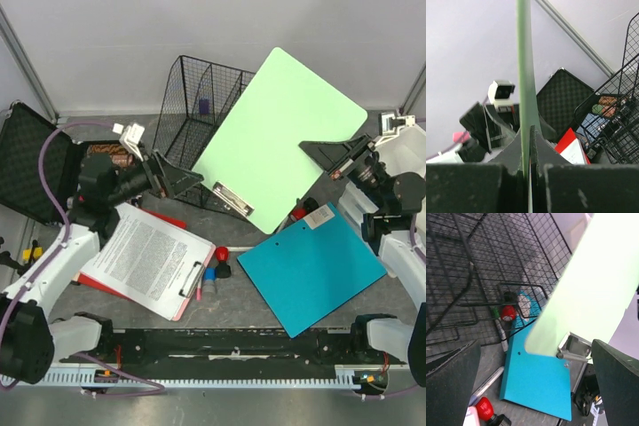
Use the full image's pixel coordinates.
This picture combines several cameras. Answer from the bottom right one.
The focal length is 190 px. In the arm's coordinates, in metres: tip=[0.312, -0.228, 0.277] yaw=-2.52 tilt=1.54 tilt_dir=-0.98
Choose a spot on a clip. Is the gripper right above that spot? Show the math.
Clip: at (574, 347)
Spot straight below the gripper: (534, 344)
Gap right in the picture ≈ 0.059 m
Gap up in the picture ≈ 0.020 m
Picture right, in the arm's axes = (cos(yaw), sin(yaw)) = (cos(-2.52), sin(-2.52)) = (-0.813, -0.582)
Picture up, in the arm's axes = (-sin(yaw), cos(yaw)) = (0.582, -0.813)
Move = gap right × picture right + gap up × picture up = 0.059 × (-0.813, -0.582) + 0.020 × (0.582, -0.813) = (-0.036, -0.051) m
New position = tip + move = (0.312, -0.228) + (-0.036, -0.051) = (0.276, -0.279) m
Length of the move = √((-0.036)² + (-0.051)²) = 0.062 m
Lined up (within 0.02 m)? 0.062 ≥ 0.02, so no
